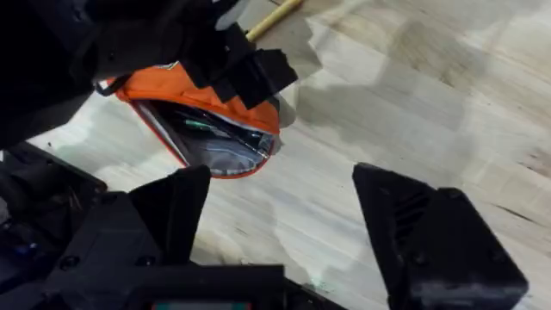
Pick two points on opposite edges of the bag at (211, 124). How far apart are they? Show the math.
Physical span ~ 19.3 cm
Edge pixels: (116, 90), (272, 147)
Span in pixels = sqrt((272 - 116)**2 + (147 - 90)**2) = 166 px
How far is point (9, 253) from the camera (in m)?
1.475
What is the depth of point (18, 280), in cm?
139.8
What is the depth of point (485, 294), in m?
0.099
